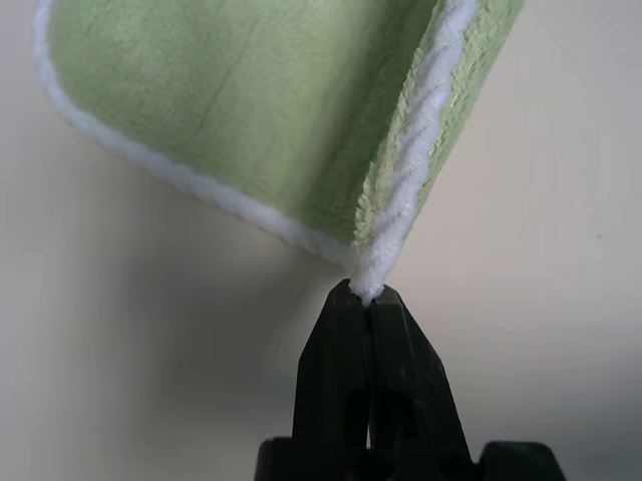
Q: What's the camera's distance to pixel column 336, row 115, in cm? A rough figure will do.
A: 16 cm
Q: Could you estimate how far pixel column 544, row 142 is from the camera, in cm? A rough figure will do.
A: 18 cm
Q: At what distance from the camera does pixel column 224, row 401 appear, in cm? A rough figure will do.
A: 17 cm
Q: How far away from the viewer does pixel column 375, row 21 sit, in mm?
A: 150 mm
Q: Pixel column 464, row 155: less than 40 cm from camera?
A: Yep
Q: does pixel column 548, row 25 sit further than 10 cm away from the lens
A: Yep
